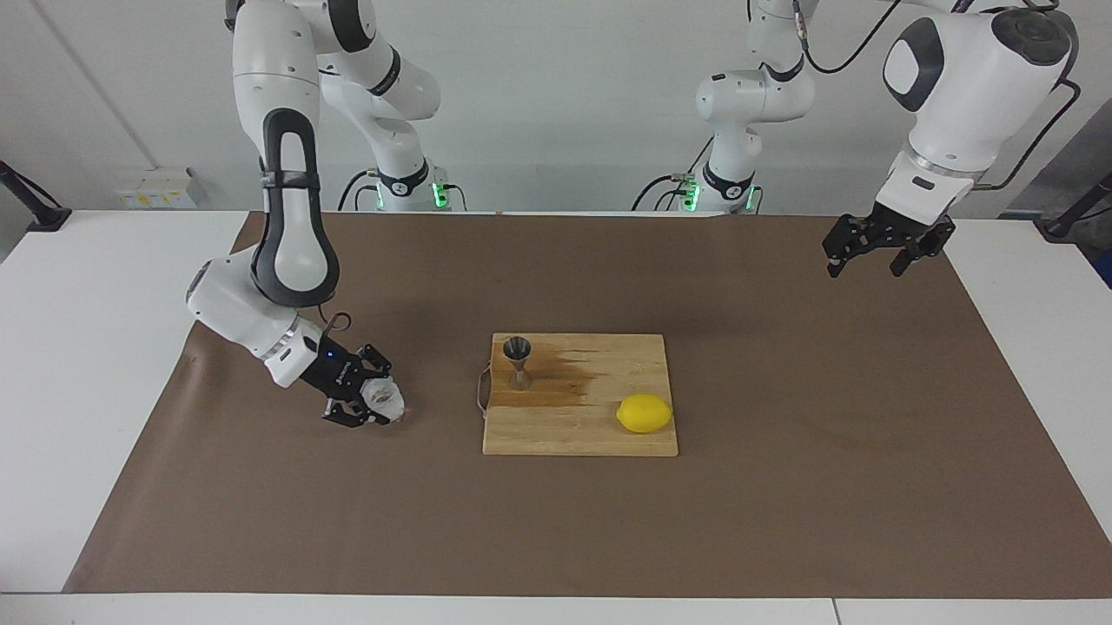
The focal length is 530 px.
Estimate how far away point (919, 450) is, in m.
0.92
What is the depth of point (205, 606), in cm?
77.0
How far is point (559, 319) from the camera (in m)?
1.08
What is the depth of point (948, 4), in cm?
68.0
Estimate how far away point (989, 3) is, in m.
0.63
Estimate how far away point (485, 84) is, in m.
1.65
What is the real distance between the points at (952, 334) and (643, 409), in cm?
68.7
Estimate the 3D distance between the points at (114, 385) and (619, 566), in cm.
94.8
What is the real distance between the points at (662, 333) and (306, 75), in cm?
73.5
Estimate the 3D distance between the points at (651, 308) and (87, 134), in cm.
194.8
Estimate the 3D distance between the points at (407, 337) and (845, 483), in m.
0.82
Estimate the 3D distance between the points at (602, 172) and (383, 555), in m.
1.50
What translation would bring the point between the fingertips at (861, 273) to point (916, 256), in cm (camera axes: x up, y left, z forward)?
2.0, -4.7, -4.6
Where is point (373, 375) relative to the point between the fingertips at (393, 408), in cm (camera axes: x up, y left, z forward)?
6.0, 2.3, -3.3
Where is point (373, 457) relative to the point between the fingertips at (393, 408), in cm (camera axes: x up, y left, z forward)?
-8.1, 3.0, -1.2
